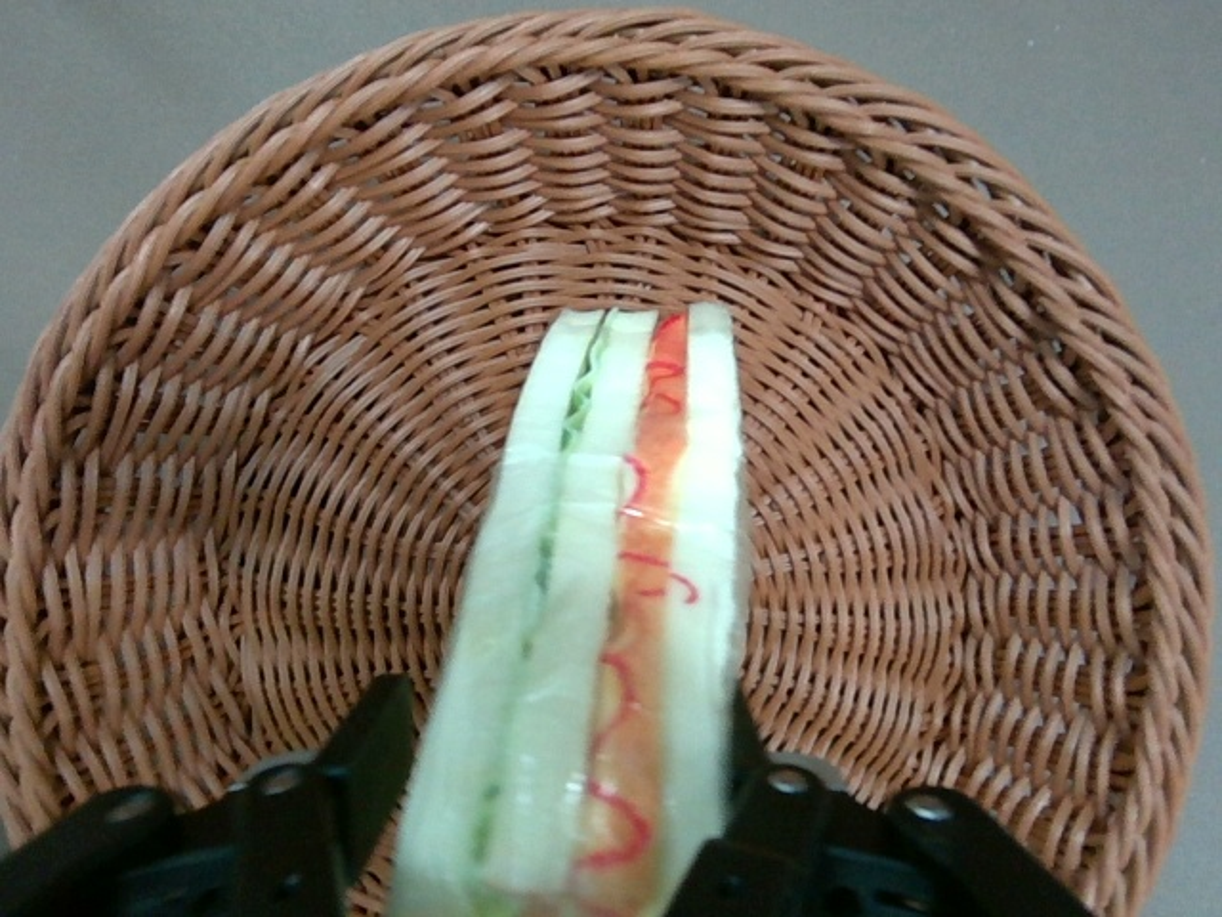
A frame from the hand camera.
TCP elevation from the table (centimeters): 6.4
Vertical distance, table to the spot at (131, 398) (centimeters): 4.0
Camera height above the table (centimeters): 22.5
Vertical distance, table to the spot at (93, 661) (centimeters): 3.7
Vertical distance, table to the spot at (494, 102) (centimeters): 4.4
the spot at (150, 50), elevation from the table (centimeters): 0.0
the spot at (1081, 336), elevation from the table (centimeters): 5.6
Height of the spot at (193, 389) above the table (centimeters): 2.8
